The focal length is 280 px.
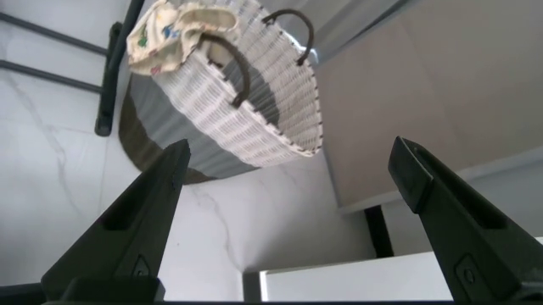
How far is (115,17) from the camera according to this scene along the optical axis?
0.932 m

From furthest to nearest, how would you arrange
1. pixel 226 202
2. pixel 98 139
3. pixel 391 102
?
pixel 391 102, pixel 226 202, pixel 98 139

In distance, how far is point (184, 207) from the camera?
84.4 centimetres

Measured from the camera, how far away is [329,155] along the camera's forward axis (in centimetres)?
141.1

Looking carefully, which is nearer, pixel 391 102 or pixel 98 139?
pixel 98 139

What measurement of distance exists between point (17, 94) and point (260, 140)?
0.633 metres

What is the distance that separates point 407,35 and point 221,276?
1246 millimetres

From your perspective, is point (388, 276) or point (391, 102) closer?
point (388, 276)

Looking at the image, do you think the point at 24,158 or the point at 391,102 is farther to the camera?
the point at 391,102

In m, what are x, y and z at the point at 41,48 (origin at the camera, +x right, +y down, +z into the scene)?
(-0.627, -0.290, 0.754)

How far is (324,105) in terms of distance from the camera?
1.485m

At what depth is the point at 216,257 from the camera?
857mm

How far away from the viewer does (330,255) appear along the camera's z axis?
1.178 metres

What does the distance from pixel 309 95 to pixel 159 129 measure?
0.374 metres

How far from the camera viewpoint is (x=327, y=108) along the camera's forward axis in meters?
1.470

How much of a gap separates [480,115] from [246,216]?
92.7 cm

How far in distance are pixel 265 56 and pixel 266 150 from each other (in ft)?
1.069

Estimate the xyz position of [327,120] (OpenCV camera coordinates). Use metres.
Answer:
(0.313, -0.170, 1.454)

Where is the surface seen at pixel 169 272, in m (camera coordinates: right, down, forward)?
(-0.273, 0.329, 0.754)

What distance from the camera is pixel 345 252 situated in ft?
4.096

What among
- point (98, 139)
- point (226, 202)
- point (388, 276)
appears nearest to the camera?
point (388, 276)

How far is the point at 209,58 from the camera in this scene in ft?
1.639

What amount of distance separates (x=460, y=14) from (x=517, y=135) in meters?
0.525
